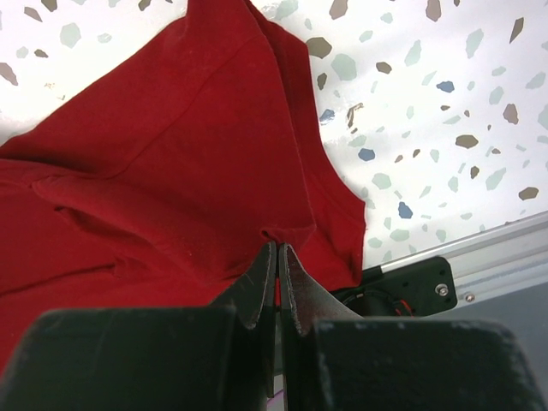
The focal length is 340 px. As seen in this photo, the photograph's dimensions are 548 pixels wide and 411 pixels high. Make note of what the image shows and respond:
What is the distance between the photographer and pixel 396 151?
314 millimetres

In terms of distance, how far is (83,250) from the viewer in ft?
1.144

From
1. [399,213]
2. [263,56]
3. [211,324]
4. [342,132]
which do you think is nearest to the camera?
[211,324]

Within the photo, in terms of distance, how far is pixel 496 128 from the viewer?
0.305 metres

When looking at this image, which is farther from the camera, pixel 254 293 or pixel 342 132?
pixel 342 132

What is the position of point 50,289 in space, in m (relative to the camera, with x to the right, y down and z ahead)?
(-0.249, 0.085, 0.360)

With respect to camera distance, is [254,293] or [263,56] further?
[263,56]

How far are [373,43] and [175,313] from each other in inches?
11.62

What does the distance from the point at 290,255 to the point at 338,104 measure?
0.206 metres

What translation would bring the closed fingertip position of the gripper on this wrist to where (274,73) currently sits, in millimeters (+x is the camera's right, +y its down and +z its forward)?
(-4, -129, 121)

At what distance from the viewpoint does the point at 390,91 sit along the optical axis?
0.290 meters

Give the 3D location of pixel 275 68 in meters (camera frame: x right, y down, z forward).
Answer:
(-0.004, -0.114, 0.269)

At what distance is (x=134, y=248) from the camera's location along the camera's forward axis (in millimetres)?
335

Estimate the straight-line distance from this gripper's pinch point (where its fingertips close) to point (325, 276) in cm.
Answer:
22.2

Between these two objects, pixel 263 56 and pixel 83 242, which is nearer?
pixel 263 56

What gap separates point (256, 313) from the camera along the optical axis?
0.241 feet

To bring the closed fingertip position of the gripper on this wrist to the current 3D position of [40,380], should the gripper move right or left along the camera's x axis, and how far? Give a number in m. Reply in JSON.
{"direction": "left", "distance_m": 0.020}

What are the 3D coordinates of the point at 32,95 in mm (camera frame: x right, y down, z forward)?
(-213, -99, 286)

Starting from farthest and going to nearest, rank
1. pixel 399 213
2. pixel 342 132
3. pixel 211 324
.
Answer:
pixel 399 213 > pixel 342 132 > pixel 211 324

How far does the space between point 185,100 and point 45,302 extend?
0.910ft

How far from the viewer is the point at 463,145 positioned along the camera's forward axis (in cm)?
31.2

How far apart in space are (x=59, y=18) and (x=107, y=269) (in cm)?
23.2

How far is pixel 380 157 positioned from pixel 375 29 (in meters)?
0.108

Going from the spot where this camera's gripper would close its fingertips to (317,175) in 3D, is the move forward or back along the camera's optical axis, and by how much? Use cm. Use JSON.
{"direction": "forward", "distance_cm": 16.9}

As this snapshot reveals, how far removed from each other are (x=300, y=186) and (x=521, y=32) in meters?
0.221

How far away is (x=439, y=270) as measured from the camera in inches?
14.22

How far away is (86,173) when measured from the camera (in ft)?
1.018
